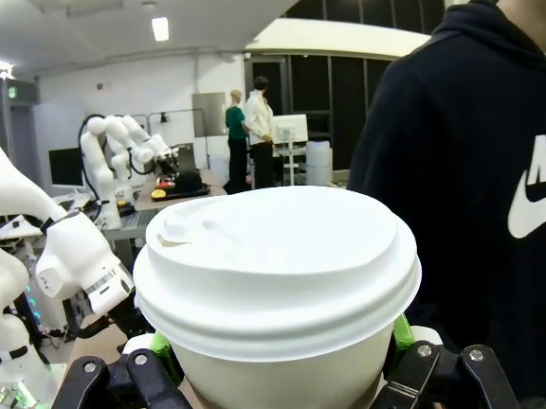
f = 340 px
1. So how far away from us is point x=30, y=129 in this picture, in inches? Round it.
195
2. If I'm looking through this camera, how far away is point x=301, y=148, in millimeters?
5713
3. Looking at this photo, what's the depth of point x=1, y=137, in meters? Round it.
4.00
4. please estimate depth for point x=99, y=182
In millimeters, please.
1989
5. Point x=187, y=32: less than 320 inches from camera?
yes
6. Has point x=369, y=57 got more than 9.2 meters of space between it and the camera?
no
